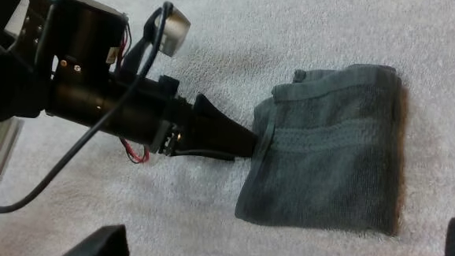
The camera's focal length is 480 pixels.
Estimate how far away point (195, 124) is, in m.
0.43
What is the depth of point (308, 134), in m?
0.46
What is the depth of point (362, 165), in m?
0.41
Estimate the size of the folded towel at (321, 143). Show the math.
Physical size ≈ 15.5 cm
Edges: (315, 228), (327, 70)
Size in pixels = √((327 - 315)² + (228 - 70)²) = 158 px
